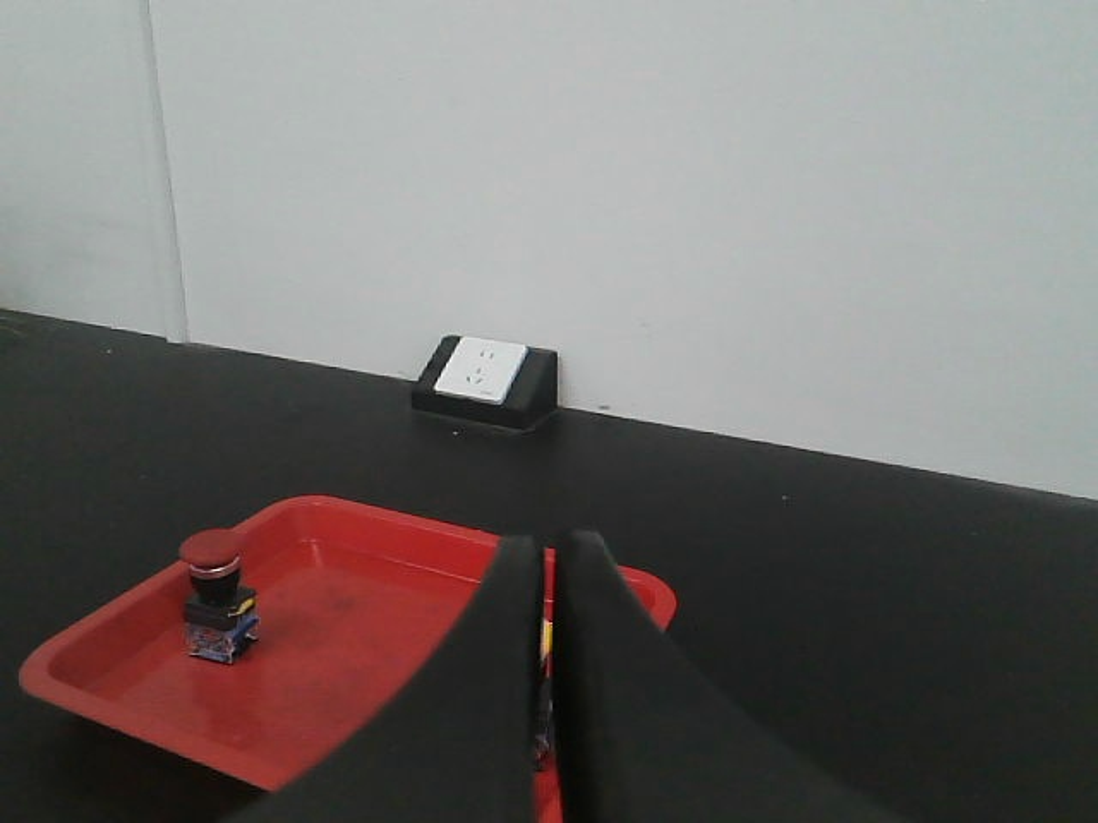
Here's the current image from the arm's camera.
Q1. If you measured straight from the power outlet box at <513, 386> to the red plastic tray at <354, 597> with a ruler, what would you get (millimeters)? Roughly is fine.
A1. ~382 millimeters

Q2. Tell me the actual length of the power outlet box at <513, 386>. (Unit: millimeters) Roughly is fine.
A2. ~156 millimeters

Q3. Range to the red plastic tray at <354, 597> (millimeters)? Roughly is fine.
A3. ~608 millimeters

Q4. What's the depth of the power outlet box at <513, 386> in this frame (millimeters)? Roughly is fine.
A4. ~945 millimeters

